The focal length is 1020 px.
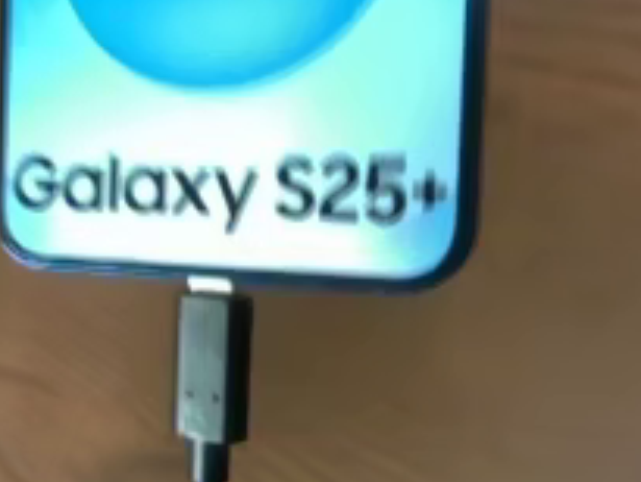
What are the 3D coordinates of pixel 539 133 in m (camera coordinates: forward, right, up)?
(0.408, 0.080, 0.041)

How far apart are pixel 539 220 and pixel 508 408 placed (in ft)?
0.232

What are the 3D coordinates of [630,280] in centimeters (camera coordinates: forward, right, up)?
(37.1, 10.3, -1.4)

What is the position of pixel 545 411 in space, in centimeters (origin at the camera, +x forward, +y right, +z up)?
(38.0, 7.7, -6.1)

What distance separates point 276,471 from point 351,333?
73 millimetres

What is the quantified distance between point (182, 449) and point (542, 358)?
0.663 ft

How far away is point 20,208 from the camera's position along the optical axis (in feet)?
0.509

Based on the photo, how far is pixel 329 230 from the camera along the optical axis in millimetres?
143

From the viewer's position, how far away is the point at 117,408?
55.4 centimetres

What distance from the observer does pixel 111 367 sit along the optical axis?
1.854ft

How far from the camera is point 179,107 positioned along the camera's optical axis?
5.82 inches

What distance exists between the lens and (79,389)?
1.913ft

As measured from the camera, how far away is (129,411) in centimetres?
54.5

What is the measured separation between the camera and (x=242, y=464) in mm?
477

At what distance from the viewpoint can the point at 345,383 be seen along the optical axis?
446mm
